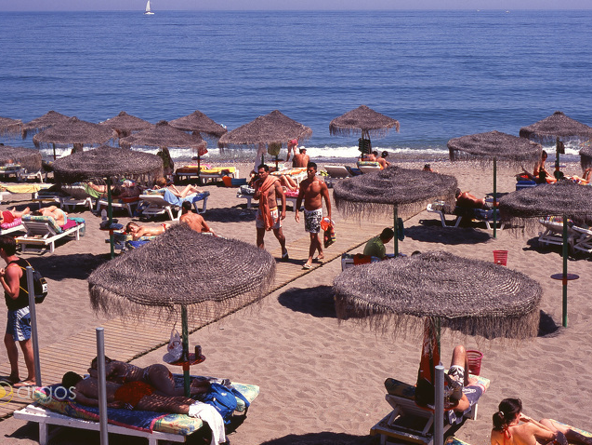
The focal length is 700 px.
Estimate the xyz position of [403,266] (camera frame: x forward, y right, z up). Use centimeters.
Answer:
(564, 87, -36)

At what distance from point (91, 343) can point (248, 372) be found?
1941 mm

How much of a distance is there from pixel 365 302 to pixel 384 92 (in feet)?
166

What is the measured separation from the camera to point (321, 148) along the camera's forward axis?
112ft

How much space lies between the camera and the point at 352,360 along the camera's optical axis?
7.75 m

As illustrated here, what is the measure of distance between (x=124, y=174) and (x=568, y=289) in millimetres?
6842

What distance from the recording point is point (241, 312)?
900 centimetres

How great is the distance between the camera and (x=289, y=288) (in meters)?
10.2

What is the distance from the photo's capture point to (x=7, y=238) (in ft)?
22.3

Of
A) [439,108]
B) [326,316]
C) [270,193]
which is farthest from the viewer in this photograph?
[439,108]

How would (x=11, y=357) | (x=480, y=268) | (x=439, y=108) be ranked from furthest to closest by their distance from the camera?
(x=439, y=108)
(x=11, y=357)
(x=480, y=268)

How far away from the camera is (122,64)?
7695cm

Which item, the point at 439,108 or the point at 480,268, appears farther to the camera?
the point at 439,108

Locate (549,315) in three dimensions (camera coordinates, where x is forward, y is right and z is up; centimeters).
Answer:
(917, 335, -122)

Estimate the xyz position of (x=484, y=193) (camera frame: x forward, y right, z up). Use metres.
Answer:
(17.63, 4.78, 0.74)

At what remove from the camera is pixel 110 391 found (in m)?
5.95

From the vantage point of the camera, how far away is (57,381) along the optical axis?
22.9 ft

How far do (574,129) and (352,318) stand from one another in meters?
12.8

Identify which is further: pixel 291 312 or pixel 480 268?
pixel 291 312

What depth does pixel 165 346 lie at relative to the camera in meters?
7.97

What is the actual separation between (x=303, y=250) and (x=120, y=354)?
15.8ft

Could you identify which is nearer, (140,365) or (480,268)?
(480,268)

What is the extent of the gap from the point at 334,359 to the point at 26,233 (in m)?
7.19
